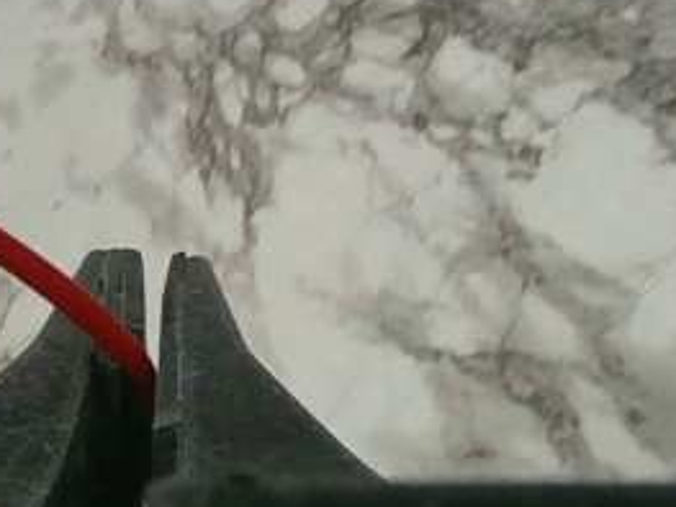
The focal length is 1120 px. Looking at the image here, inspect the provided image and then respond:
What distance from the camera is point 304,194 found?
13.81 inches

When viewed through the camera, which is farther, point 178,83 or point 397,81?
point 178,83

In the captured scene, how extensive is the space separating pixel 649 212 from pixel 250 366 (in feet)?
0.66

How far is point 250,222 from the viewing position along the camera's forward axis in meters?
0.36

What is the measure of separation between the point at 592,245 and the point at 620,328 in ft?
0.08

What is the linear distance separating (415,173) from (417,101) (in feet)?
0.10

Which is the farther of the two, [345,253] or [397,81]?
[397,81]

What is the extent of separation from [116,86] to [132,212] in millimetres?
78

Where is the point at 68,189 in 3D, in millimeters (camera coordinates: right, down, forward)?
(-103, -24, 416)

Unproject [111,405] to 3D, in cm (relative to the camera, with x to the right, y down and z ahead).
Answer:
(-2.0, 1.3, 9.5)

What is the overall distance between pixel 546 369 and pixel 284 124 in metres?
0.14

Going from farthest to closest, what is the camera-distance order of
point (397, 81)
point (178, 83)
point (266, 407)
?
point (178, 83) → point (397, 81) → point (266, 407)

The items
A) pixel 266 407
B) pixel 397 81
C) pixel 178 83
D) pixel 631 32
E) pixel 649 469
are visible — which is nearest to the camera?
pixel 266 407

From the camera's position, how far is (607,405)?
26.2 cm

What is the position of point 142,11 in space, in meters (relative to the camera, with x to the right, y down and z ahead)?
(-0.085, -0.104, 0.468)

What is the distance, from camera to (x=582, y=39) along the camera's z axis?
331mm

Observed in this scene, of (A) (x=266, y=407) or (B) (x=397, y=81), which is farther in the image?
(B) (x=397, y=81)

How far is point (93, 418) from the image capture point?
0.09 meters

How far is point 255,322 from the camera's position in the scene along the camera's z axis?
328 mm

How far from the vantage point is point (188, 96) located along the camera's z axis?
412 millimetres

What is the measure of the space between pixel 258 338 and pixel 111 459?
0.805ft

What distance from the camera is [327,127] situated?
14.31 inches

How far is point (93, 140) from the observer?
0.43m
